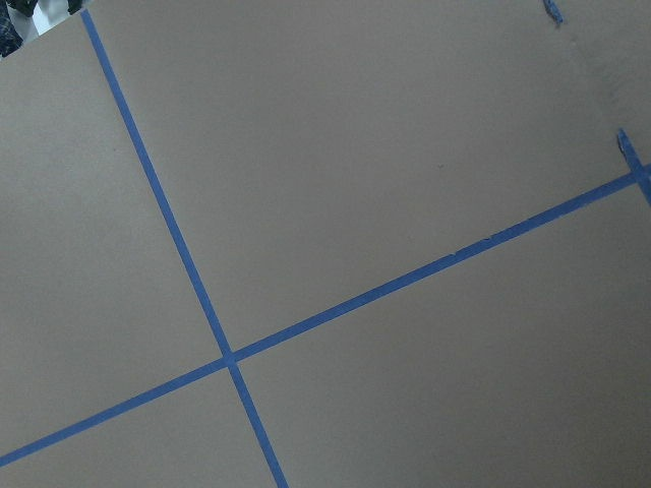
Prompt: Tell me the distance from the viewpoint to point (517,469). In millimeters, please. A rough figure will do. Format: JSON
Response: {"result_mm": 411}

Prompt: Under 820 mm from the camera, point (580,443)? Format: JSON
Response: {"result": true}

Prompt: Tell me how far into the scene point (84,66) sits, measured from the camera. In millimeters, please. A rough figure will do. Format: JSON
Response: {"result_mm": 502}

